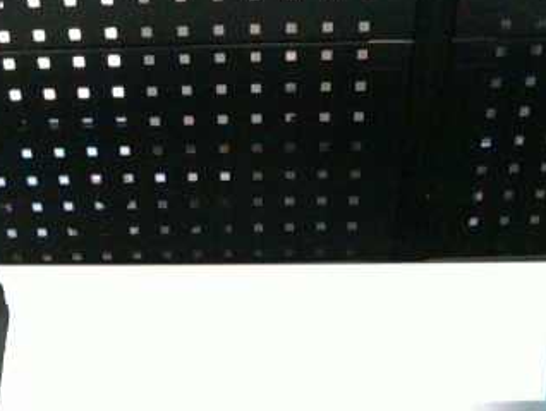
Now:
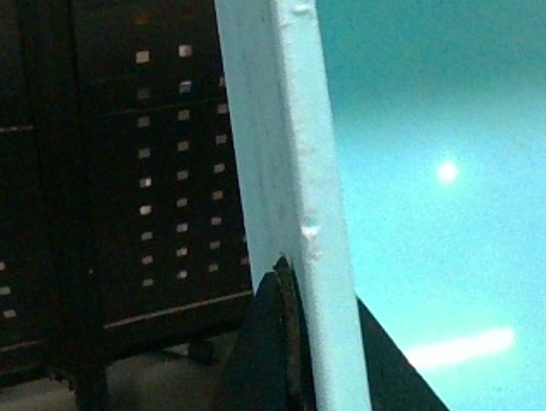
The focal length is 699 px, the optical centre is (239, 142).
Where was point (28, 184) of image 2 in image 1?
[397, 98]
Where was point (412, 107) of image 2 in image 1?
out of view
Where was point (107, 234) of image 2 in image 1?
[449, 161]
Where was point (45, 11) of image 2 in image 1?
out of view
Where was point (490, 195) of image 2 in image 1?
out of view
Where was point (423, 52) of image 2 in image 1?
out of view
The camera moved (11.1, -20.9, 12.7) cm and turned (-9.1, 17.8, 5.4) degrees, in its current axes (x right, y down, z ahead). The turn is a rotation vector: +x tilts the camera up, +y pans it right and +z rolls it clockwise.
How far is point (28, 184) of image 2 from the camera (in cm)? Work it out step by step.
In image 1: (397, 98)
Lens distortion: small
With the camera's turn undone = (397, 98) rotated by (9.1, -17.8, -5.4) degrees = (168, -19)
Parallax in y = -19 - 184 = -203 px
Pixels from centre = -19 - 142 = -161 px
Depth = (focal length * move down - pixels from centre * move ahead) / parallax = (699 * (-20.9) - (-161) * 12.7) / (-203) = (-14609.1 - (-2044.7)) / (-203) = -12564.4 / (-203) = 61.9 cm
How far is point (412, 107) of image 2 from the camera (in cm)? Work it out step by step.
In image 1: out of view, so can't triangulate
Depth by eye ≈ 16.8 cm
